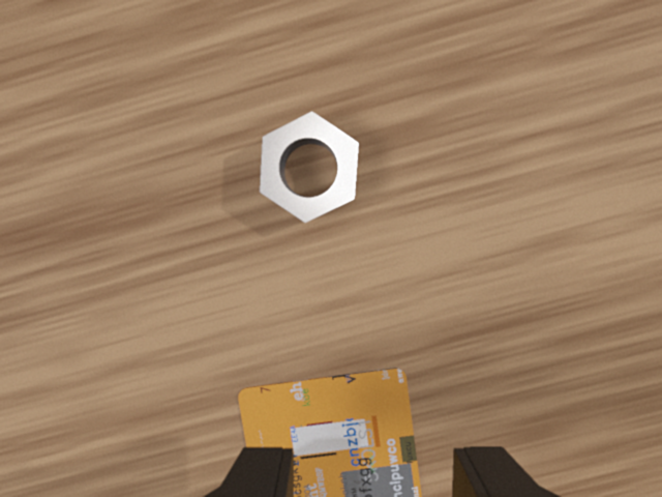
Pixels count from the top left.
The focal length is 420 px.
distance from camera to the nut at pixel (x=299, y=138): 4.5 inches
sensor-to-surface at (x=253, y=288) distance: 5.2 inches
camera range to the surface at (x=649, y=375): 5.2 inches
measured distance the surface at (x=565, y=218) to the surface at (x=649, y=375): 2.2 inches
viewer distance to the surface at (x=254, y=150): 5.0 inches
